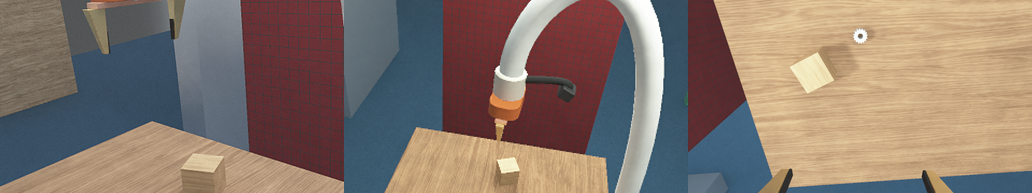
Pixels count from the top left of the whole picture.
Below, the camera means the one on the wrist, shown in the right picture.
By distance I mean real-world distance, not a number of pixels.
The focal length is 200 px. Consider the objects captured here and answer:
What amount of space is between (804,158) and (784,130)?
7.3cm

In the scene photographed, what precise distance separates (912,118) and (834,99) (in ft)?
0.48

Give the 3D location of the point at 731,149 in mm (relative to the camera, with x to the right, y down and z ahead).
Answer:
(-813, 339, 1261)

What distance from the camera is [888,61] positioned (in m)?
0.32

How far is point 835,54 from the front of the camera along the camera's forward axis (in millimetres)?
308

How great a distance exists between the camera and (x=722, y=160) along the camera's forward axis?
129.4cm

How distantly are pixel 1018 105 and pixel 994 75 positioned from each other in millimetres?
83

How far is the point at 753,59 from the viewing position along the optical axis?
1.010 ft

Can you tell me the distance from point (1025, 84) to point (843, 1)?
33.2 cm

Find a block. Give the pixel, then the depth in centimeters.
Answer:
(814, 70), 27.2 centimeters

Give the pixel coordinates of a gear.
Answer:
[861, 39]

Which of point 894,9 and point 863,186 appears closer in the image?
point 894,9

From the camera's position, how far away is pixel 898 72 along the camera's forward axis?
0.32 m

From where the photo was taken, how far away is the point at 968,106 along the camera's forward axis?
35.5cm

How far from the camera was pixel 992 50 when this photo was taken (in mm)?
314

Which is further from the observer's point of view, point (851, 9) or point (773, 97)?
point (773, 97)

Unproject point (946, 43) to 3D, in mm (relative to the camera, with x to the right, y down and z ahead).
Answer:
(132, -82, 307)

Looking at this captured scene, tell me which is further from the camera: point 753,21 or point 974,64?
point 974,64

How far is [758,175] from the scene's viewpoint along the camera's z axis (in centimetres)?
135.7
